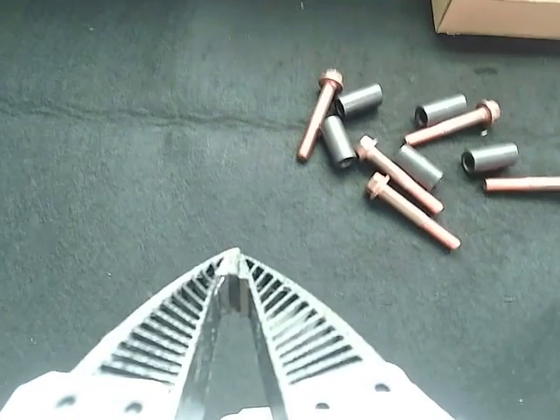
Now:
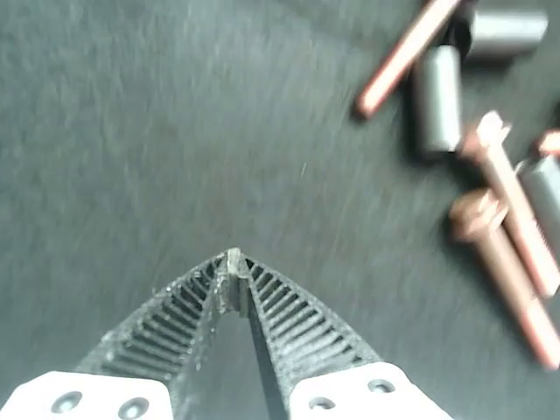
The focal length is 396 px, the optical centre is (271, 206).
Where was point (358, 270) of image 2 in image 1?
[325, 233]
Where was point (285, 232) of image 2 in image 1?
[282, 225]
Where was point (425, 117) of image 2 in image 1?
[333, 150]
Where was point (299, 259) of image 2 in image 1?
[293, 236]
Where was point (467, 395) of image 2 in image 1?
[406, 279]
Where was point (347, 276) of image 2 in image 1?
[321, 237]
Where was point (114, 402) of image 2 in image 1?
on the gripper
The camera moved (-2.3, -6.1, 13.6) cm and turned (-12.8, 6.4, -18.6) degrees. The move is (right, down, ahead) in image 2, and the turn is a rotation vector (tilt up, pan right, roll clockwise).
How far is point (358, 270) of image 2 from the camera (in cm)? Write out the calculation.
In image 1: (325, 233)
Lens distortion: small
Corrected for the turn = (325, 233) rotated by (12.8, -6.4, 18.6) degrees = (284, 154)
Disparity in y = 154 - 270 = -116 px
Pixels from centre = 154 - 206 = -52 px
Depth = (focal length · move down - pixels from centre · move ahead) / disparity = (396 · (-6.1) - (-52) · 13.6) / (-116) = (-2415.6 - (-707.2)) / (-116) = -1708.4 / (-116) = 14.7 cm
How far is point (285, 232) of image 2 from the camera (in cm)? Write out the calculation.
In image 1: (282, 225)
Lens distortion: small
Corrected for the turn = (282, 225) rotated by (12.8, -6.4, 18.6) degrees = (246, 133)
Disparity in y = 133 - 232 = -99 px
Pixels from centre = 133 - 206 = -73 px
Depth = (focal length · move down - pixels from centre · move ahead) / disparity = (396 · (-6.1) - (-73) · 13.6) / (-99) = (-2415.6 - (-992.8)) / (-99) = -1422.8 / (-99) = 14.4 cm
